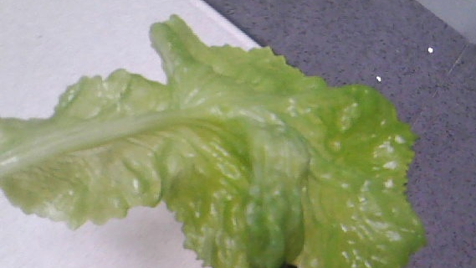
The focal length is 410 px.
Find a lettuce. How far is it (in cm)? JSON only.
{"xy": [278, 166], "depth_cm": 13.0}
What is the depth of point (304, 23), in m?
0.368
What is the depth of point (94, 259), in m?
0.223
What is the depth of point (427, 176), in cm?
33.4
